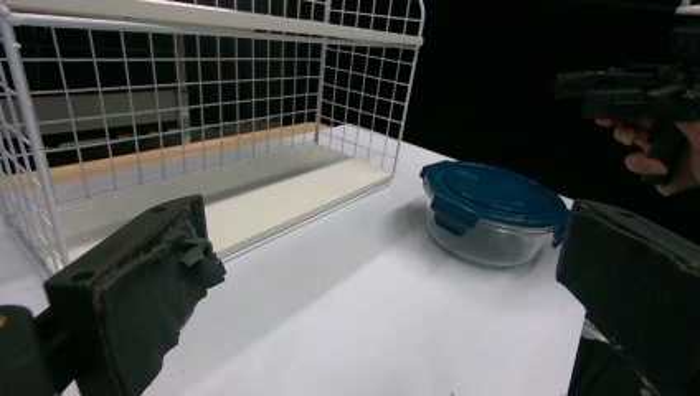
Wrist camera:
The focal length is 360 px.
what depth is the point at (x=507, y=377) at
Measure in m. About 0.250 metres
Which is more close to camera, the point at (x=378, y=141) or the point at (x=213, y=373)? The point at (x=213, y=373)
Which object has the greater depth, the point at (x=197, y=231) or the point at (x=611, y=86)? The point at (x=611, y=86)
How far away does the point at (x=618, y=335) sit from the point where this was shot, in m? About 0.074 metres
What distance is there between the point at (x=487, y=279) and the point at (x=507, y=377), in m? About 0.114 metres
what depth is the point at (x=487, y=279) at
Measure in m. About 0.351 metres
